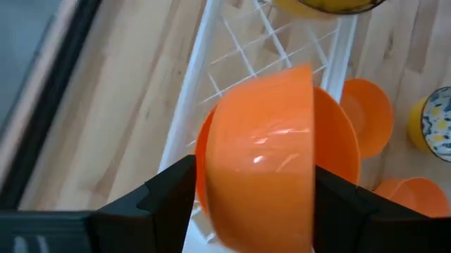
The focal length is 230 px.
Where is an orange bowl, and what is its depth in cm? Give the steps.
Location: (365, 104)
Edge pixels: (355, 78), (383, 148)
Span in pixels = √((383 − 355)² + (148 − 78)²) = 75 px
Physical span ≈ 11.4 cm
Distance = focal length × physical span ÷ span in pixels = 230 × 11.4 ÷ 75 = 35.0 cm
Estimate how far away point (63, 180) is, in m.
0.291
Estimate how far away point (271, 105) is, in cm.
9.0
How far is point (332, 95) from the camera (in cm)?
20.8
